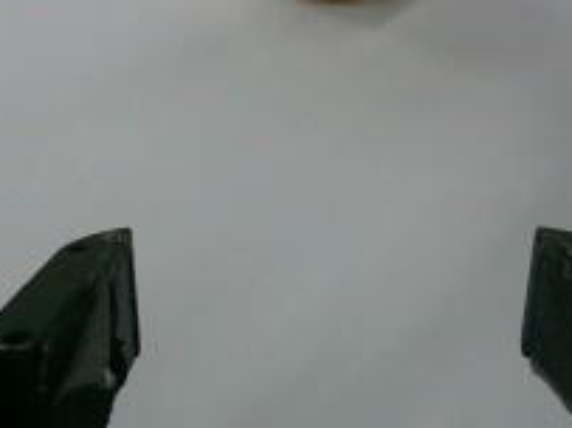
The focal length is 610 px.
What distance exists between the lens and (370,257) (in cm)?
27.6

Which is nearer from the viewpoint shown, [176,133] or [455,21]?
[176,133]

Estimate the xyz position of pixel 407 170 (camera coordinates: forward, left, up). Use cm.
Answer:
(31.7, -6.2, 2.2)

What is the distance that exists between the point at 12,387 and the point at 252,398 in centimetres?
17.0

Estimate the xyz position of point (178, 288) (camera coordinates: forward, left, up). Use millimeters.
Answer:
(263, 46, -32)

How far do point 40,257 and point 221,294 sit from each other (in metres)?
0.085

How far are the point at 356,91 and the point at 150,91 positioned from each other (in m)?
0.121

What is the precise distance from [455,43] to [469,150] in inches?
4.21

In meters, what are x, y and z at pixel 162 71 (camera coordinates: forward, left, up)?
(0.374, 0.076, 0.087)

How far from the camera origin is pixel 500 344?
24.7 cm

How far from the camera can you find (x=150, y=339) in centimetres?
24.6

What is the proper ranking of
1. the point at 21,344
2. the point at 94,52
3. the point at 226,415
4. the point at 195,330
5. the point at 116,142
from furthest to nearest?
the point at 94,52 > the point at 116,142 > the point at 195,330 > the point at 226,415 > the point at 21,344

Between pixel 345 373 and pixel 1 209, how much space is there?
0.596ft

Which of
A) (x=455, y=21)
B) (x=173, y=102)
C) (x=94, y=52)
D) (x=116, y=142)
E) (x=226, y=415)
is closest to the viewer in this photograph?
(x=226, y=415)

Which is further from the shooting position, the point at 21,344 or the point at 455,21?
the point at 455,21

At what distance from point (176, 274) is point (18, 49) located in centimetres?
21.7

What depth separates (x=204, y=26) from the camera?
1.346 ft

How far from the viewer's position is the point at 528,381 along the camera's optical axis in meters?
0.235

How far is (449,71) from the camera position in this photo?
37.8 cm

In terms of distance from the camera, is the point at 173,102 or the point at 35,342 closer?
the point at 35,342

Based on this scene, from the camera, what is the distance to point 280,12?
42.4cm

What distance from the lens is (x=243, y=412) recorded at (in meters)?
0.225

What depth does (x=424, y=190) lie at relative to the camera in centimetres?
30.7
